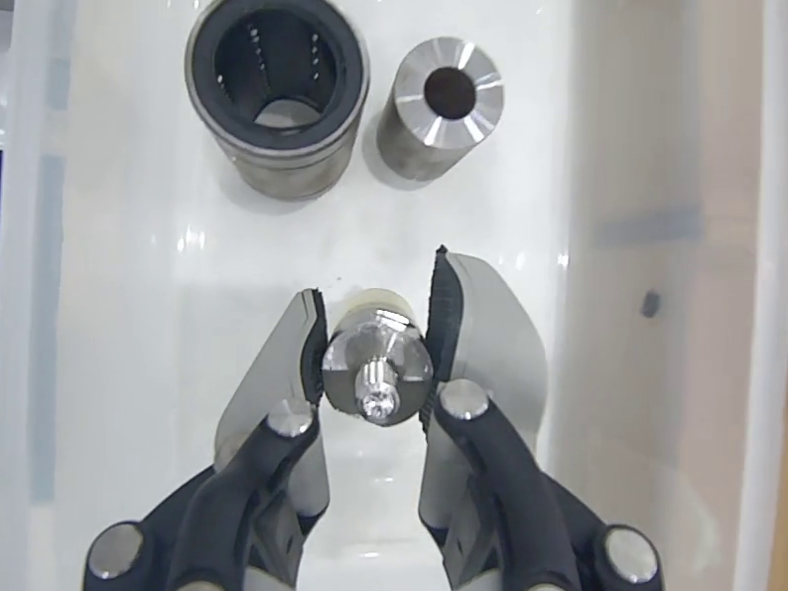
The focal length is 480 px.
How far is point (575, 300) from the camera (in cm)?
21.6
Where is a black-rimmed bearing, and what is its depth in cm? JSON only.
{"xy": [276, 66], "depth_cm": 16.8}
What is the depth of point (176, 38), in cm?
19.5
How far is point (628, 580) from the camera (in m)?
0.065
